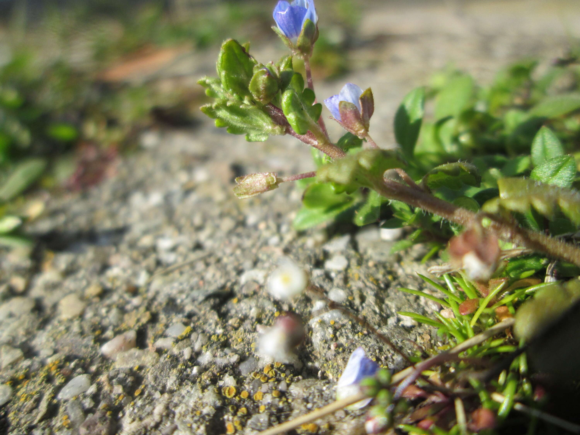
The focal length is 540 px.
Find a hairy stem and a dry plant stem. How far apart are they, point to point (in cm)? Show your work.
Hairy stem: pixel (312, 89), depth ≈ 5.2 cm
Dry plant stem: pixel (356, 319), depth ≈ 5.0 cm
Gap across the image ≈ 2.2 cm
Depth gap = 5.2 - 5.0 = 0.2 cm
Straight-line distance = √(gap across the image² + depth gap²) = √(2.2² + 0.2²) = 2.2 cm
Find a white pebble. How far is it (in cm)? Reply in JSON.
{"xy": [119, 344], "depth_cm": 5.5}
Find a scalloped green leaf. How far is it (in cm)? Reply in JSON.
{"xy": [242, 119], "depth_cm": 5.1}
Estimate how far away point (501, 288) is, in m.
0.049
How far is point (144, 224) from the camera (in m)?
0.076
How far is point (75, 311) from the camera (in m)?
0.061
